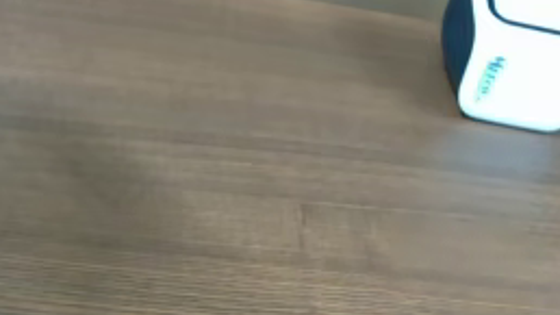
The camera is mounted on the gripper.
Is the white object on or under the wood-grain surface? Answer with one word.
On
Does the camera see the spot at pixel (x=304, y=159) from a shorter distance than the spot at pixel (x=168, y=290)? (yes/no)
no
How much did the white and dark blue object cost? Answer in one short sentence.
I can't tell its price from the photo.
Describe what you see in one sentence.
A brown wood-grain surface fills most of the view, with part of a rounded white and dark blue object with blue-green lettering in the top right corner.
what's the real distance the spot at pixel (x=304, y=159) to the point seen at (x=522, y=35)
Roughly 0.179 m in a straight line.
Does the spot at pixel (x=406, y=218) lie farther from the camera than the spot at pixel (x=231, y=72)? (yes/no)
no
